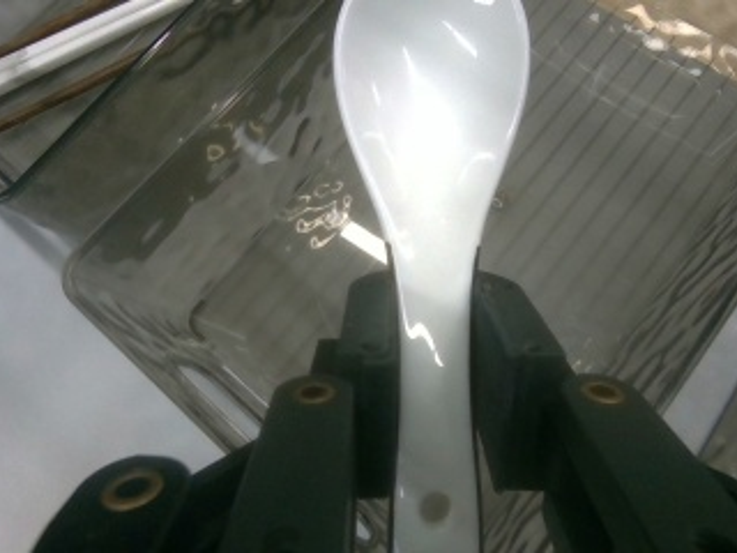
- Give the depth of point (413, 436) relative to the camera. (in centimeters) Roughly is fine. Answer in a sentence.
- Judging by eye, point (413, 436) is 9 cm from the camera.
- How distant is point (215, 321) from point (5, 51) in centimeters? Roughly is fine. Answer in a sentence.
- The 3D distance between point (5, 51) and point (215, 321) comes to 18 cm.
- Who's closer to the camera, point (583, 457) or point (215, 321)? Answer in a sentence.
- Looking at point (583, 457) and point (215, 321), the camera sits closer to point (583, 457).
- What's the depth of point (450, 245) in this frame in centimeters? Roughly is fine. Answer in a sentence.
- The camera sees point (450, 245) at a depth of 8 cm.
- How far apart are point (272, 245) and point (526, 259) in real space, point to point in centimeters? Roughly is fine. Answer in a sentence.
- Point (272, 245) and point (526, 259) sit about 11 cm from each other.
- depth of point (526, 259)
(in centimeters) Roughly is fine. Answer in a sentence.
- The camera sees point (526, 259) at a depth of 21 cm.
